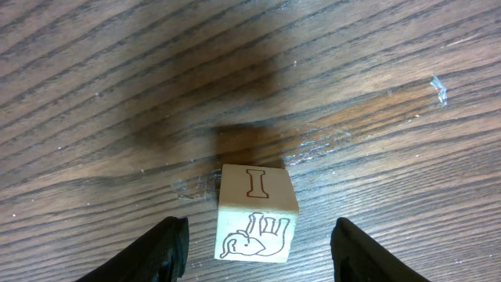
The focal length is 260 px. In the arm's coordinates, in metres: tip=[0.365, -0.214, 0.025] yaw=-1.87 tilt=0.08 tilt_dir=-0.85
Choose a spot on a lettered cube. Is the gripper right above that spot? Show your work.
Lettered cube: pixel (254, 211)
Where the gripper would land: (248, 231)
Offset right in the image ≈ 0.001 m
Offset up in the image ≈ 0.009 m
Image right, in the arm's axes = (cos(yaw), sin(yaw)) = (cos(-1.87), sin(-1.87)) = (-0.295, -0.956)
Image up, in the arm's axes = (-sin(yaw), cos(yaw)) = (0.956, -0.295)
Move = offset right × image right + offset up × image up = 0.001 × (-0.295, -0.956) + 0.009 × (0.956, -0.295) = (0.008, -0.004) m
Target = tip + move = (0.365, -0.214) + (0.008, -0.004) = (0.373, -0.218) m
Distance to move = √(0.008² + (-0.004)²) = 0.009 m
Lined up (within 0.02 m)? 0.009 < 0.02, so yes
